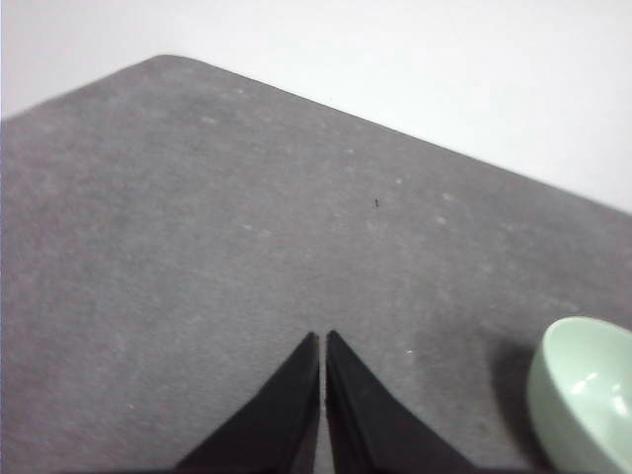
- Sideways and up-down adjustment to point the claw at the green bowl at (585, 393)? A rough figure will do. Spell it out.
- right by eighteen centimetres and down by fourteen centimetres
